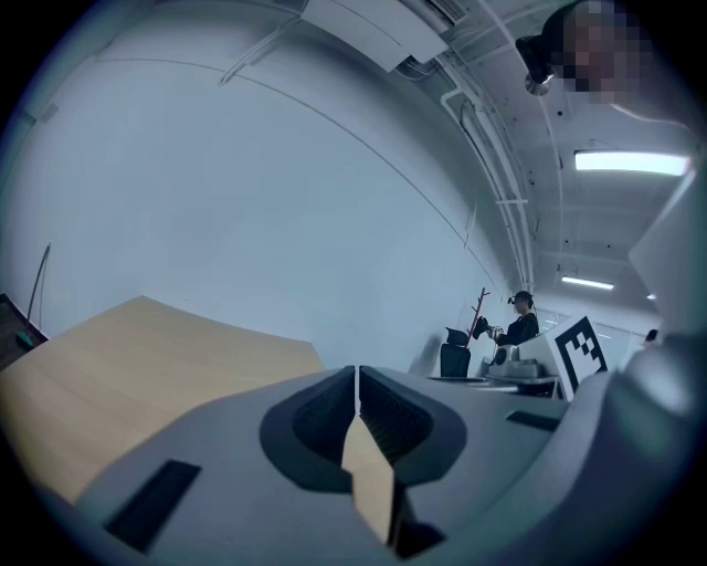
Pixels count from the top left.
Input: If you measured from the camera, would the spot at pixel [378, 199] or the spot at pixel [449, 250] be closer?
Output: the spot at pixel [378, 199]
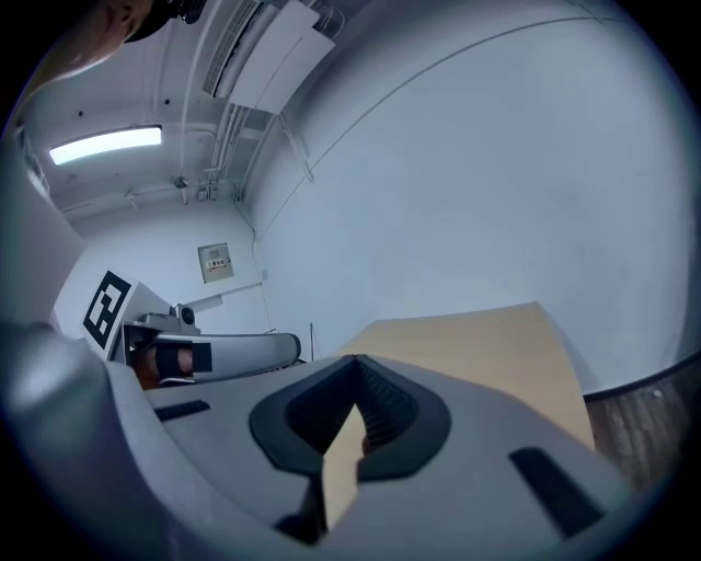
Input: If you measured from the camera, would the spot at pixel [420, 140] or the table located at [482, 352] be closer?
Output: the table located at [482, 352]
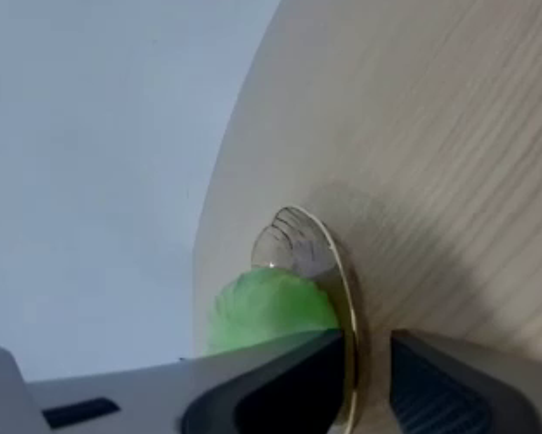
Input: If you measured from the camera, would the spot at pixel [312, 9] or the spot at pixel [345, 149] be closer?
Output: the spot at pixel [345, 149]
